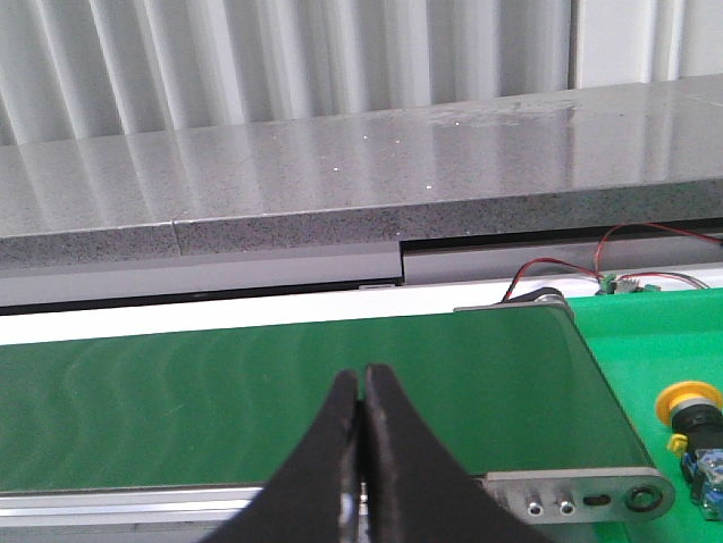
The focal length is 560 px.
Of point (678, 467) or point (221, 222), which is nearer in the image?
point (678, 467)

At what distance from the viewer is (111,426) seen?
1.058 feet

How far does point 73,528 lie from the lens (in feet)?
0.931

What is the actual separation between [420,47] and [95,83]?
1.984 ft

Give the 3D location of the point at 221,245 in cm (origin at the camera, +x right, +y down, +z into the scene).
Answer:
(-14.4, -2.6, 57.4)

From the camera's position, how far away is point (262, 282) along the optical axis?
61.2cm

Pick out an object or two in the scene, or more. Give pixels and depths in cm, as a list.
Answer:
- button (692, 422): 34.0 cm
- green conveyor belt (283, 384): 34.1 cm
- small board (618, 278): 54.9 cm

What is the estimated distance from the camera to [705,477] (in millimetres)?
307

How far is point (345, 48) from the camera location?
0.949 m

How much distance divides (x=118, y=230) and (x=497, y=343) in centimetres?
40.7

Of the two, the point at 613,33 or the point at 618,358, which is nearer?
the point at 618,358

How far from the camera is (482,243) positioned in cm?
58.7

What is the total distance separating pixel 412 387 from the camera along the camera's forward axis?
32.6 cm

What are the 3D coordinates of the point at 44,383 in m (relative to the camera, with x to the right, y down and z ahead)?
(-0.207, 0.073, 0.370)

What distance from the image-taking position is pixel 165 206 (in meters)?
0.621

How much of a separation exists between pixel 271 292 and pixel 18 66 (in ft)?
2.551

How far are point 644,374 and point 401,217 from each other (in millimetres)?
250

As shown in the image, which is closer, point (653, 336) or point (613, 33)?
point (653, 336)
